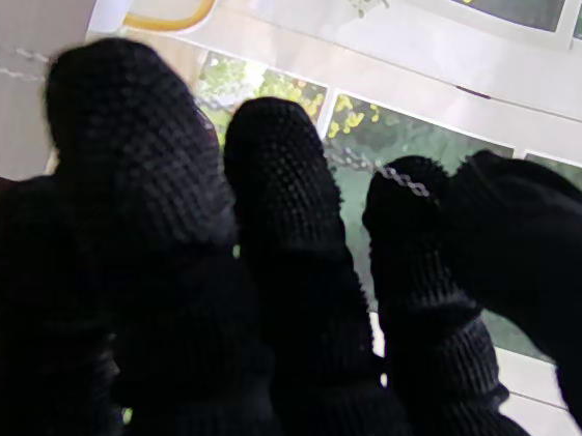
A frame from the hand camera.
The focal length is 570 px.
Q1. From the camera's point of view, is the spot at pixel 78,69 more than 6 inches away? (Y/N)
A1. N.

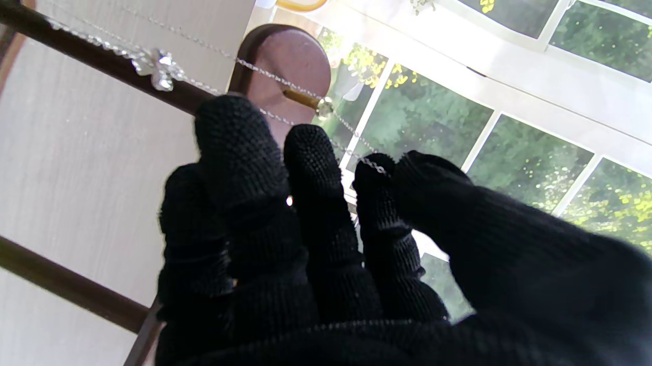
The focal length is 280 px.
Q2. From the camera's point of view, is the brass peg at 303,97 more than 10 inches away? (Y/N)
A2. N.

